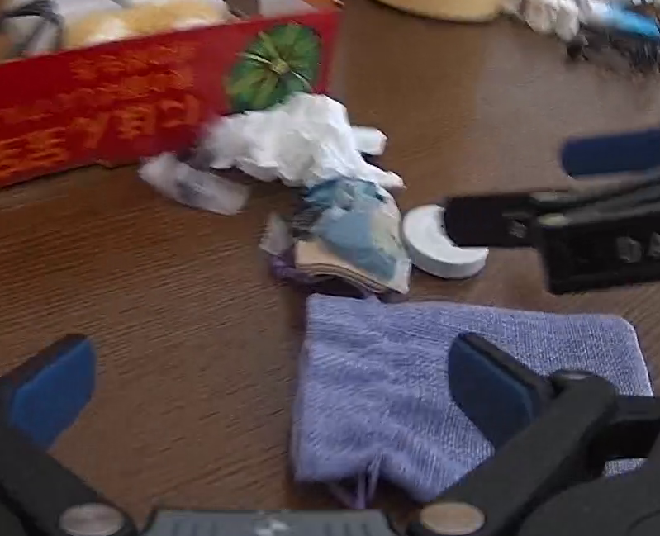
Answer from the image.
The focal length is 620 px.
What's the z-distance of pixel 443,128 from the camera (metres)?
Somewhere near 0.371 m.

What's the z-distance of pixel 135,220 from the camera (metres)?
Somewhere near 0.273 m.

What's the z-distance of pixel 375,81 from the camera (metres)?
Somewhere near 0.409 m.

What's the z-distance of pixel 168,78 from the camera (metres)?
Somewhere near 0.281 m.

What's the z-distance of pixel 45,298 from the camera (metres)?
Somewhere near 0.230 m.

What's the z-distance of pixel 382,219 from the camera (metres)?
Somewhere near 0.249 m.

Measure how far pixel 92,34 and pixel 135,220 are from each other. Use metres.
Roughly 0.112 m in a straight line.

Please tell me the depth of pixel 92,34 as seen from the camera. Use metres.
Somewhere near 0.296 m.

